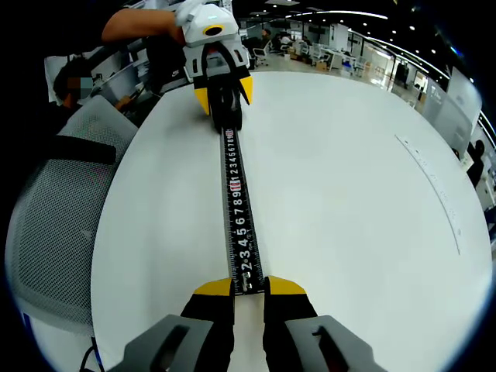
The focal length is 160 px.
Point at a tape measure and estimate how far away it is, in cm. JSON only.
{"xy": [246, 274], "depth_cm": 11.7}
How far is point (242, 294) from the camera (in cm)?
10.7
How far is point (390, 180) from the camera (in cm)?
17.6
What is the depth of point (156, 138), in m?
0.269
